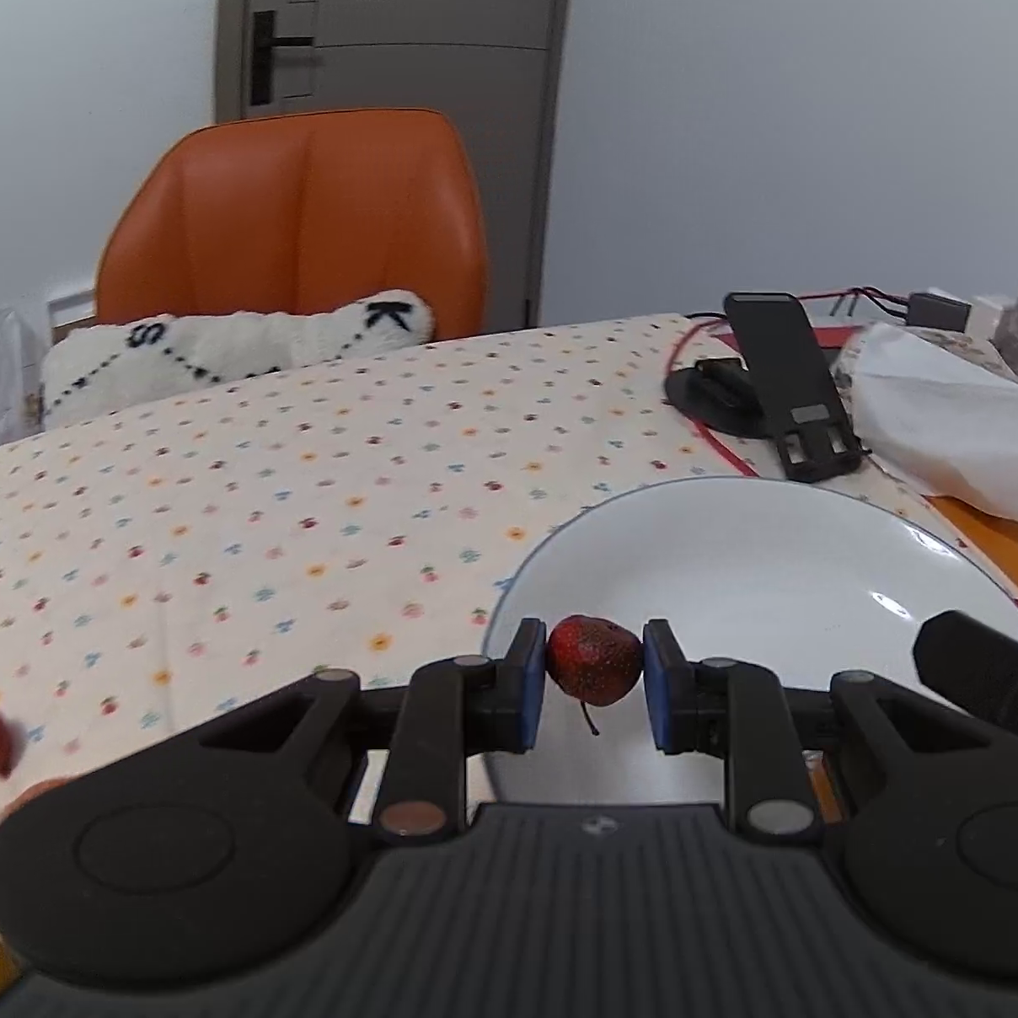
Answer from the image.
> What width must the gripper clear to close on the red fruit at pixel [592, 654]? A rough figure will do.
22 mm
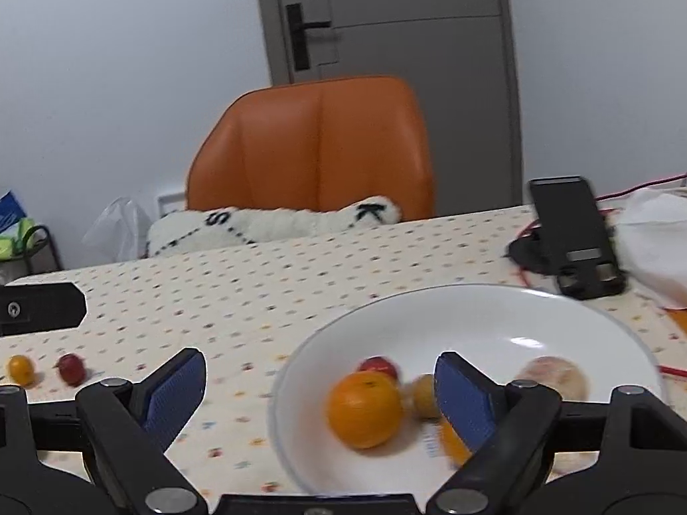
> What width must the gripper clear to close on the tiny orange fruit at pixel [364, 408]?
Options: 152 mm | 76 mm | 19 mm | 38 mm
38 mm
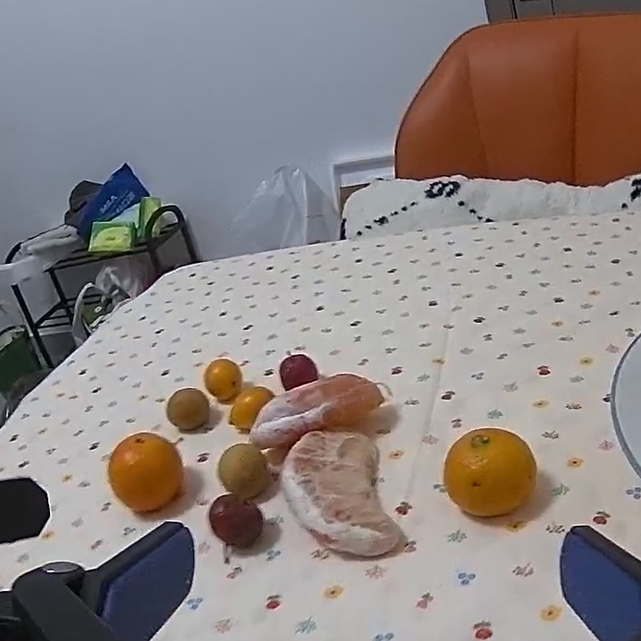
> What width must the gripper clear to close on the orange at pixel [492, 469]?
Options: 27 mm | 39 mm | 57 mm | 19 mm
39 mm
